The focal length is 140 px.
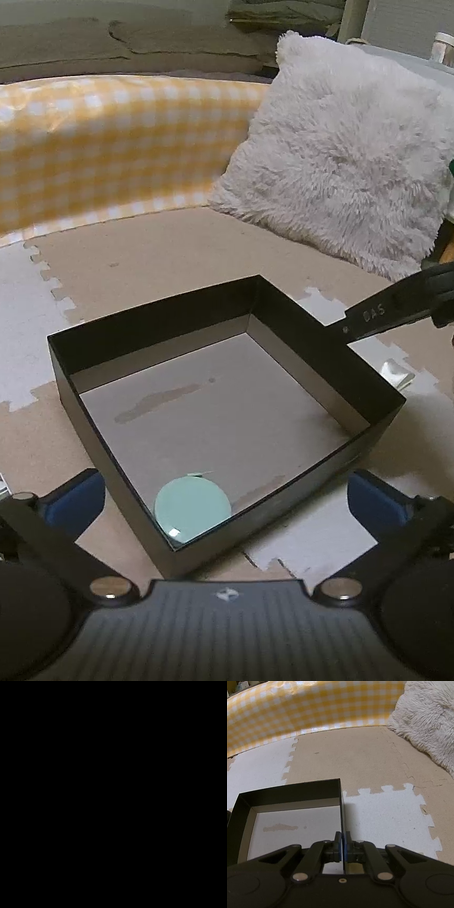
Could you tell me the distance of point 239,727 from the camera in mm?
390

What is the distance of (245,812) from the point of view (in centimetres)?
24.0

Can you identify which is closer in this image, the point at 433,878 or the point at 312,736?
the point at 433,878

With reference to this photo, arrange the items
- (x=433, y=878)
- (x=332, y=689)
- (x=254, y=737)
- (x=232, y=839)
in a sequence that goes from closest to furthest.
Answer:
(x=433, y=878), (x=232, y=839), (x=332, y=689), (x=254, y=737)

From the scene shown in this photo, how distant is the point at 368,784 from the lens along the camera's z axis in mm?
294

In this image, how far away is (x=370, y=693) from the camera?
357mm

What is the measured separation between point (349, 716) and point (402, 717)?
17.7 centimetres

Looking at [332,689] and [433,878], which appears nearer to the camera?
[433,878]

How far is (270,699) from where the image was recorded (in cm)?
32.9

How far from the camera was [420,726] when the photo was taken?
29.8 cm

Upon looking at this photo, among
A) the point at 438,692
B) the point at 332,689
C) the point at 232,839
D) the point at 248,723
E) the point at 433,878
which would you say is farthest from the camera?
the point at 248,723

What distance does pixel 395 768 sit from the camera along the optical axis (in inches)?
12.42

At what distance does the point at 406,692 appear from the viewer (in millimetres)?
322

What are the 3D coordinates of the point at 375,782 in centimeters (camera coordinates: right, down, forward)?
(7.2, -2.6, 29.5)

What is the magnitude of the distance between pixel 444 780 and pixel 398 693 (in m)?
0.305

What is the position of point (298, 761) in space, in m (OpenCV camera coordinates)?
(-0.115, -0.089, 0.375)

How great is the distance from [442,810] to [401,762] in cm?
15.1

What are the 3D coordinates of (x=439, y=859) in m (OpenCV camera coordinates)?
(0.162, 0.105, 0.179)

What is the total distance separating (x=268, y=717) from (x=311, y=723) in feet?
0.498

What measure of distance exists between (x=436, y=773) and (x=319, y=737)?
362mm

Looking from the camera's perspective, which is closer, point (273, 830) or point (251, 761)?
point (273, 830)

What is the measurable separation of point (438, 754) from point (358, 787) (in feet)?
0.720

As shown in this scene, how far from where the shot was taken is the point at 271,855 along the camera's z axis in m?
0.071
